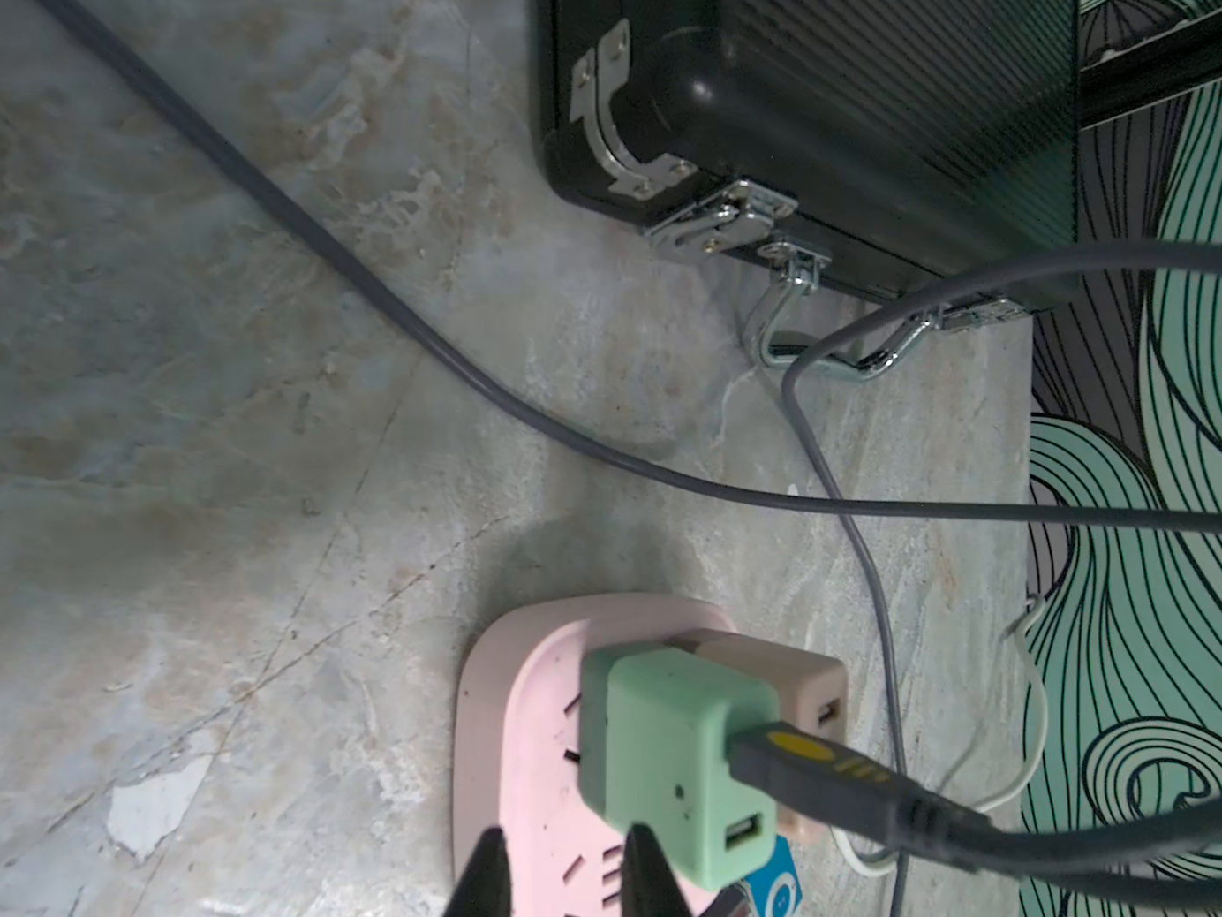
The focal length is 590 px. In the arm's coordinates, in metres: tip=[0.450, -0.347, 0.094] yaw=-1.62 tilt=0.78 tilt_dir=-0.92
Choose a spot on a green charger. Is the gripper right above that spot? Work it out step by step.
Green charger: pixel (682, 768)
Going straight down, the gripper lands at: (386, 713)
Offset right in the image: about 0.040 m
Offset up in the image: about -0.002 m
Image right, in the arm's axes = (cos(yaw), sin(yaw)) = (cos(-1.62), sin(-1.62)) = (-0.049, -0.999)
Image up, in the arm's axes = (-sin(yaw), cos(yaw)) = (0.999, -0.049)
Move = offset right * image right + offset up * image up = 0.040 * (-0.049, -0.999) + (-0.002) * (0.999, -0.049) = (-0.004, -0.040) m
Target = tip + move = (0.450, -0.347) + (-0.004, -0.040) = (0.446, -0.387) m
Distance to move = sqrt((-0.004)^2 + (-0.040)^2) = 0.040 m
Lined up (within 0.02 m)? 0.040 >= 0.02, so no
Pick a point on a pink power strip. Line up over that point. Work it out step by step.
Pink power strip: pixel (519, 776)
Going straight down, the gripper lands at: (386, 713)
Offset right in the image: about 0.024 m
Offset up in the image: about -0.012 m
Image right, in the arm's axes = (cos(yaw), sin(yaw)) = (cos(-1.62), sin(-1.62)) = (-0.049, -0.999)
Image up, in the arm's axes = (-sin(yaw), cos(yaw)) = (0.999, -0.049)
Move = offset right * image right + offset up * image up = 0.024 * (-0.049, -0.999) + (-0.012) * (0.999, -0.049) = (-0.013, -0.023) m
Target = tip + move = (0.450, -0.347) + (-0.013, -0.023) = (0.437, -0.370) m
Distance to move = sqrt((-0.013)^2 + (-0.023)^2) = 0.026 m
Lined up before moving (within 0.02 m)? 0.026 >= 0.02, so no
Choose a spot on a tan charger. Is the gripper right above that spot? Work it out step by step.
Tan charger: pixel (817, 685)
Going straight down, the gripper lands at: (386, 713)
Offset right in the image: about 0.079 m
Offset up in the image: about 0.010 m
Image right, in the arm's axes = (cos(yaw), sin(yaw)) = (cos(-1.62), sin(-1.62)) = (-0.049, -0.999)
Image up, in the arm's axes = (-sin(yaw), cos(yaw)) = (0.999, -0.049)
Move = offset right * image right + offset up * image up = 0.079 * (-0.049, -0.999) + 0.010 * (0.999, -0.049) = (0.006, -0.079) m
Target = tip + move = (0.450, -0.347) + (0.006, -0.079) = (0.456, -0.426) m
Distance to move = sqrt(0.006^2 + (-0.079)^2) = 0.079 m
Lined up (within 0.02 m)? 0.079 >= 0.02, so no
